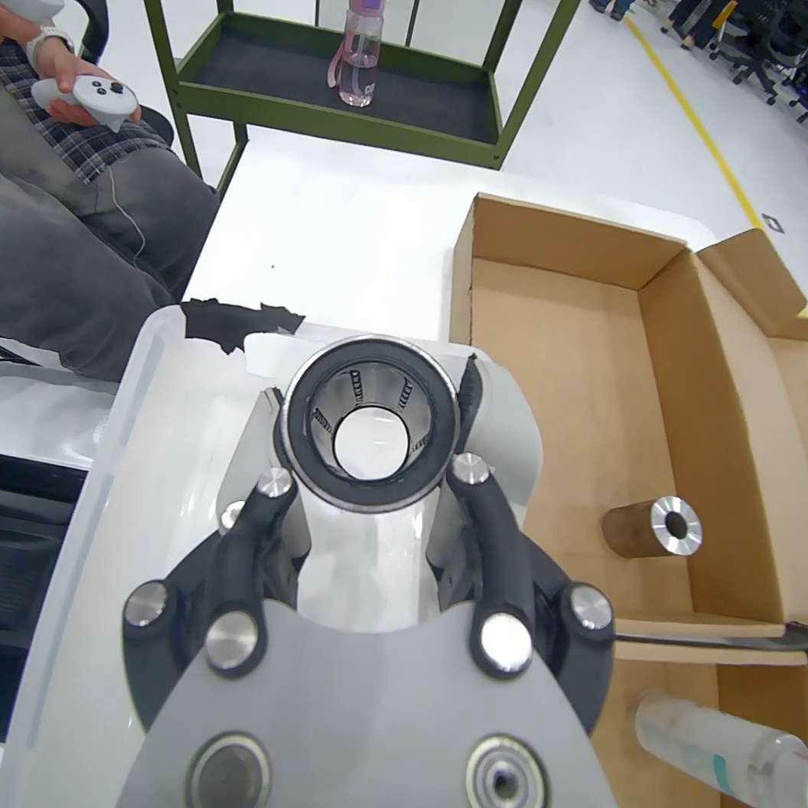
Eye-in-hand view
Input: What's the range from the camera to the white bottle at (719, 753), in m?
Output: 0.162 m
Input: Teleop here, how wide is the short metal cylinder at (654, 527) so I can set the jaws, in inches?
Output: 1.5 in
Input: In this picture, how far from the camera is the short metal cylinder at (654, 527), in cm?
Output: 22.8 cm
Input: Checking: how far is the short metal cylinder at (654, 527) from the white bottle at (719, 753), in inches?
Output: 4.7 in
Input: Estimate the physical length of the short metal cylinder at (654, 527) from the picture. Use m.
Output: 0.064 m
